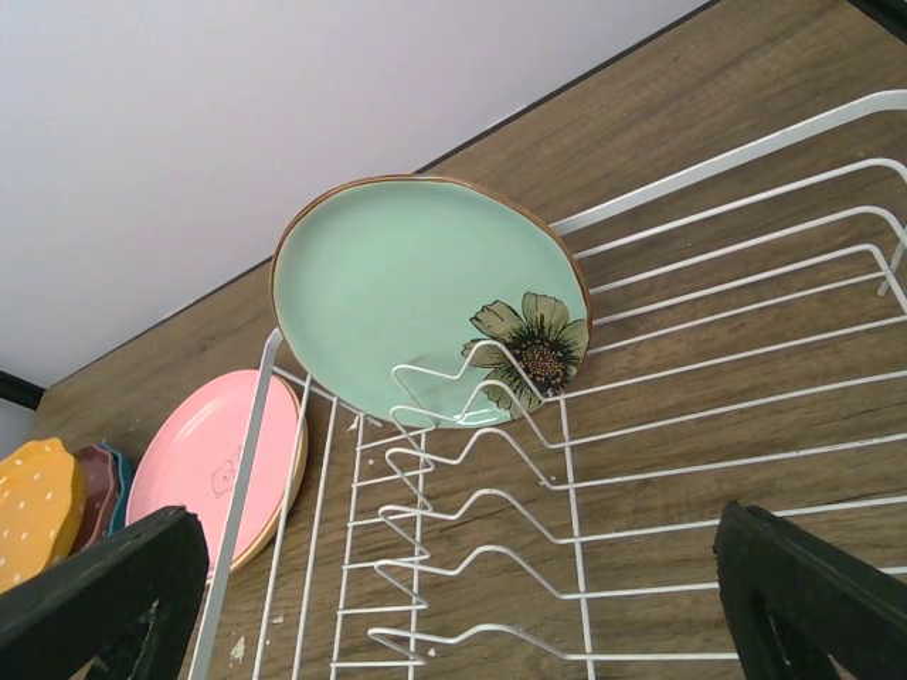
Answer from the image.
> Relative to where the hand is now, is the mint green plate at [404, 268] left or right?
left
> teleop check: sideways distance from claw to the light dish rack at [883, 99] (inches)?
8.0 to the right
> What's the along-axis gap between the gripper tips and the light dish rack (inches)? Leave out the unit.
8.5
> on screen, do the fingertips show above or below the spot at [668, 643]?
above
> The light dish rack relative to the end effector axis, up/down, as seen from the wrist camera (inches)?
2.5 up
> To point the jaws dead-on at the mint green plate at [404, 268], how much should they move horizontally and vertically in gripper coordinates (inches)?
1.3 to the left, 1.2 down
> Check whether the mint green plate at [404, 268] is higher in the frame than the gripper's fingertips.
yes
